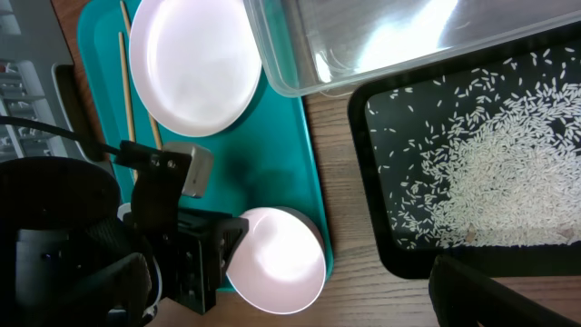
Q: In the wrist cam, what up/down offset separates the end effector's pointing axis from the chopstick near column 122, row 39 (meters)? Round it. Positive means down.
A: -0.06
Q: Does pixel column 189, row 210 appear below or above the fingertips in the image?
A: above
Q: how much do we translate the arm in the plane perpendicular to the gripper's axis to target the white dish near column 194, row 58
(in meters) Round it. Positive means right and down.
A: -0.11, -0.04
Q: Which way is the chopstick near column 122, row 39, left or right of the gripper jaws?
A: left
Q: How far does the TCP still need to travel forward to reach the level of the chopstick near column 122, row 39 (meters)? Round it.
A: 0.35
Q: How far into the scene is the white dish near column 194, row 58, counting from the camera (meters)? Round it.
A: 0.35
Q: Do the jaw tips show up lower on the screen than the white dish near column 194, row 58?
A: yes
